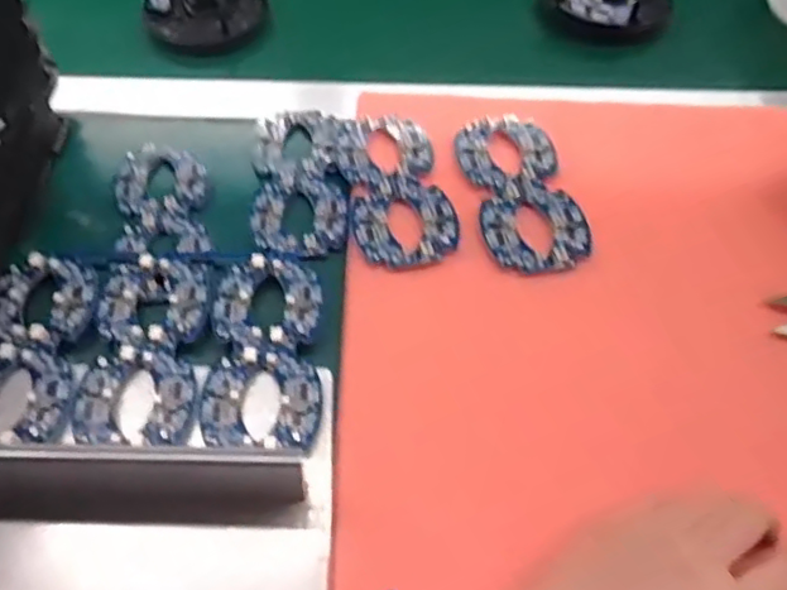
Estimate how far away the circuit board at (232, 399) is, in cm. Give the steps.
Endpoints: (198, 402), (323, 402)
True size: about 6.8 cm
Size in pixels = 323 - 198 = 125 px
Focal length: about 730 px
Distance = focal length * true size / size in pixels = 730 * 6.8 / 125 = 39.7 cm
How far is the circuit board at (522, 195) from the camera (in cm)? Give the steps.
Endpoints: (485, 118), (553, 272)
True size: about 11.1 cm
Size in pixels = sqrt((553 - 485)^2 + (272 - 118)^2) = 168 px
Distance = focal length * true size / size in pixels = 730 * 11.1 / 168 = 48.2 cm
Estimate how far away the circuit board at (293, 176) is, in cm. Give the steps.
Endpoints: (299, 111), (298, 259)
True size: about 10.2 cm
Size in pixels = sqrt((299 - 298)^2 + (259 - 111)^2) = 148 px
Distance = focal length * true size / size in pixels = 730 * 10.2 / 148 = 50.3 cm
